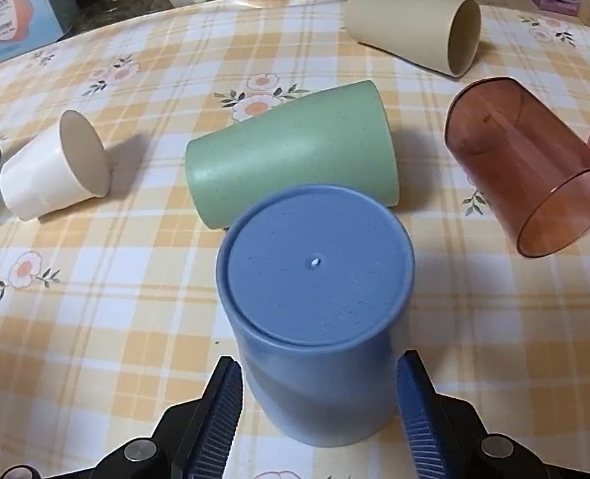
**For this image, determine the depth of the checked tablecloth near column 115, row 331. I need it in mm.**
I'd estimate 219 millimetres.

**How far away does the green cup near column 293, row 159 sit from the point where this was shot in mm?**
The green cup near column 293, row 159 sits about 205 millimetres away.

**If I'm looking through this camera, how far away is the point at column 456, row 365 in mm?**
189 millimetres or so.

**Estimate how far the green cup near column 293, row 159 lies from the checked tablecloth near column 115, row 331 in the physical scene. I need it in mm.**
Estimated: 134 millimetres.

**I want to know how far the point at column 117, row 17 is from the point at column 223, row 34. I need it in mm.**
Close to 288 millimetres.

**How far does the camera sit from the point at column 587, row 176 in mm?**
Around 185 millimetres.

**Report the point-to-point distance between the point at column 3, row 464 and the point at column 255, row 81. I need it in mm.**
My estimate is 333 millimetres.

**does the point at column 345, row 275 sit closer to the lens than the point at column 223, row 34 does**
yep

